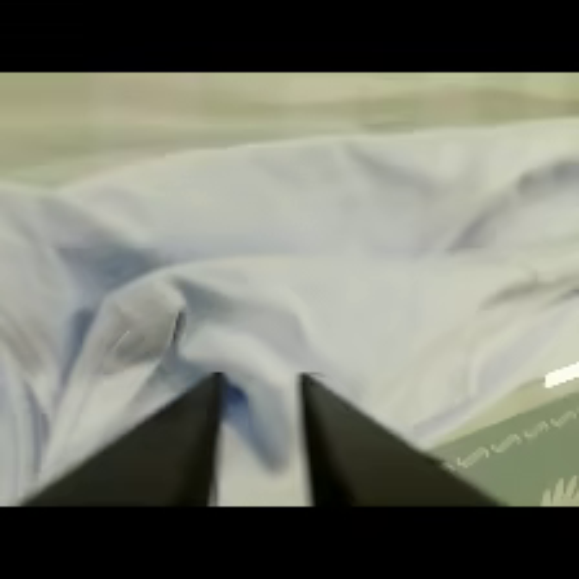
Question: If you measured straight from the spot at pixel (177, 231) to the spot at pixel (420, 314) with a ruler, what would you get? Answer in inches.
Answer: 6.0

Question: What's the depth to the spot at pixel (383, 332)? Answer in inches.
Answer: 12.4

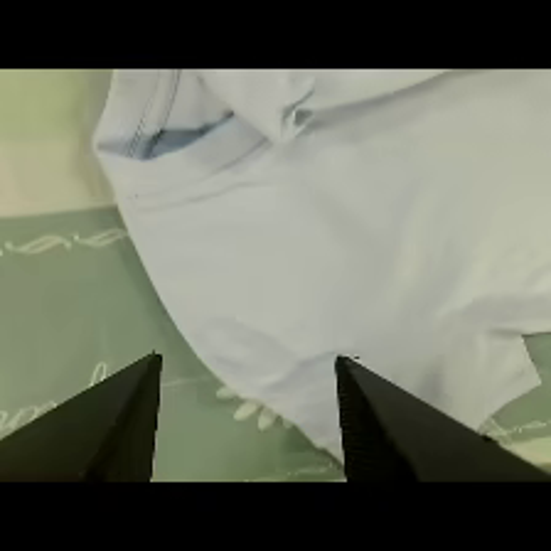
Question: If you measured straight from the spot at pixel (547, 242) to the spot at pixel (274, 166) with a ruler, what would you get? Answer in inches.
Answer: 8.7

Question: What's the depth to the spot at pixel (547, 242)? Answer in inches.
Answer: 16.7

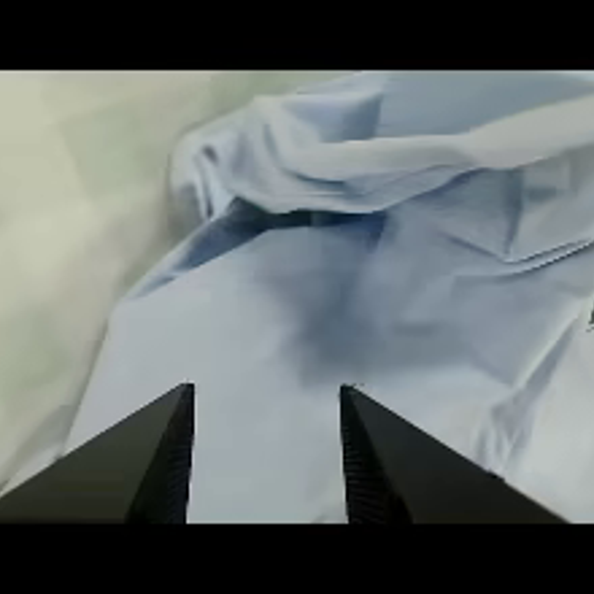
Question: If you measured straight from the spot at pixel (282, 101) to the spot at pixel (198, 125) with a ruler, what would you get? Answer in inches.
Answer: 1.8

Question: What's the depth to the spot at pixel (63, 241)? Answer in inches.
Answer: 12.3

